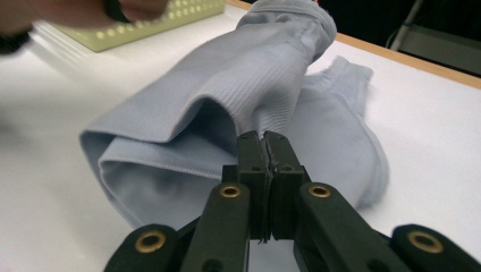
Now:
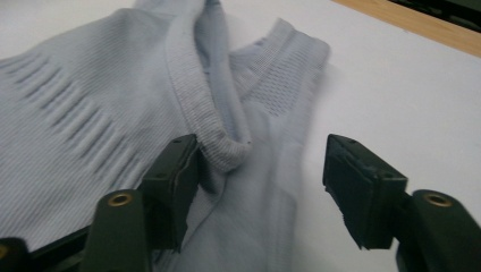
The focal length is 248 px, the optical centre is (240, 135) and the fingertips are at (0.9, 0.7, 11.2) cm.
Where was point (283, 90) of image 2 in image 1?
[348, 88]
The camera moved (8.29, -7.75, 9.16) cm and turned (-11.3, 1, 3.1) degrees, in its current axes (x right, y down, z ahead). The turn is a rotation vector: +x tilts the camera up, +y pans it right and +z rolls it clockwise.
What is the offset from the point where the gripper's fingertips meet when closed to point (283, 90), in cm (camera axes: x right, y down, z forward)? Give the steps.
Match in image 1: (348, 88)
Lens distortion: small
Corrected for the turn = (348, 88) rotated by (11.3, -1, -3.1) degrees = (345, 29)
Shift in x = 345 - 283 = 62 px
Pixels from centre = 345 - 240 = 105 px
Depth = (focal length × move right - pixels from centre × move ahead) / shift = (248 × 8.29 - 105 × 9.16) / 62 = (2055.92 - 961.8) / 62 = 1094.12 / 62 = 17.6 cm
Right of the camera = (x - centre x) × depth / focal length = (283 - 240) × 17.6 / 248 = 3.1 cm
Down from the camera = (y - centre y) × depth / focal length = (90 - 135) × 17.6 / 248 = -3.2 cm
From the fingertips = (right, down, depth) - fingertips = (3.1, -3.2, 17.6) - (0.9, 0.7, 11.2) = (2.2, -3.9, 6.4) cm
Between the fingers? no
